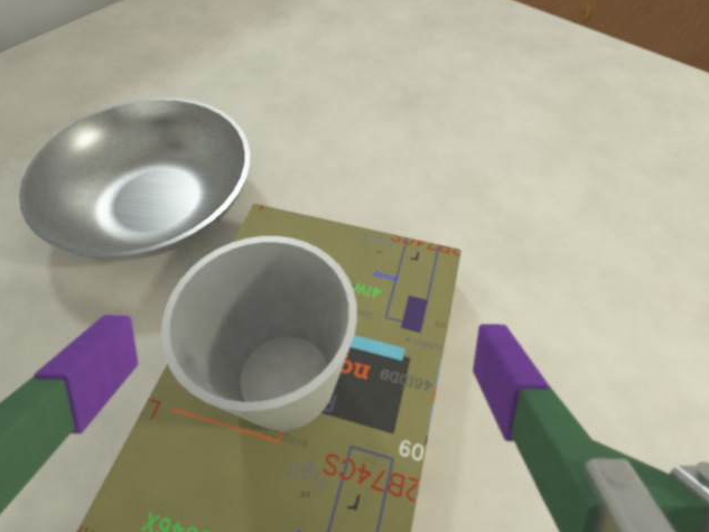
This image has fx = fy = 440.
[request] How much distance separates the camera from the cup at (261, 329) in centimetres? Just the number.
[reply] 22.9
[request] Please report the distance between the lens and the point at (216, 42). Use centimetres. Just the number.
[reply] 46.8
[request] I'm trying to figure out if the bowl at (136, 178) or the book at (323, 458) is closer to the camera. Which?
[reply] book
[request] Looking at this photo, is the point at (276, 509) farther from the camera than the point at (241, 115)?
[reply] no
